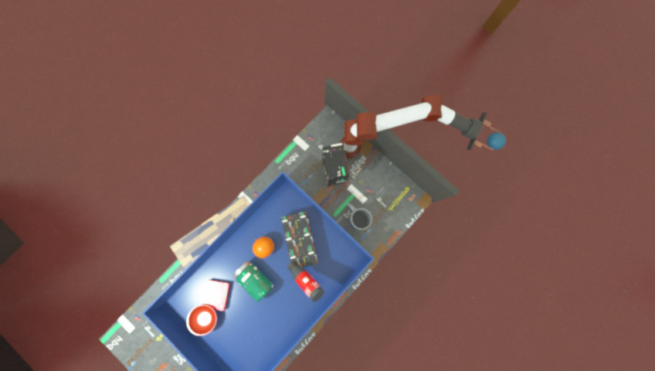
[INFO] the ball near x=496, y=141 depth estimate: 110.0 cm
[INFO] farthest of the jar near x=252, y=280 and the point at x=628, y=98: the point at x=628, y=98
[INFO] the box near x=335, y=164 distance from viewpoint: 104.7 cm
[INFO] the bottle near x=306, y=281 depth estimate: 102.7 cm
[INFO] camera-to-point at x=205, y=362 distance: 106.7 cm
